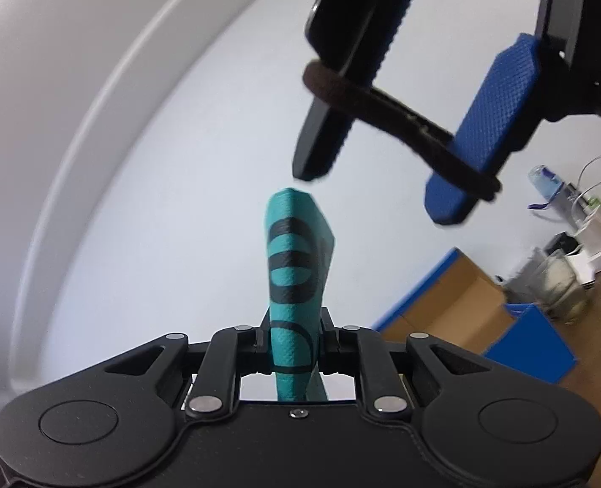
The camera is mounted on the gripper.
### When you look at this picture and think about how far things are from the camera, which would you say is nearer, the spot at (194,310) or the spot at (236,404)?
The spot at (236,404)

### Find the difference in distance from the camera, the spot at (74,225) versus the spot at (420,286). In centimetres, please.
About 105 centimeters

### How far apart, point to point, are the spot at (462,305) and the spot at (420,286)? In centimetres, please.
About 12 centimeters

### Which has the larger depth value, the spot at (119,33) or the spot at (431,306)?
The spot at (119,33)

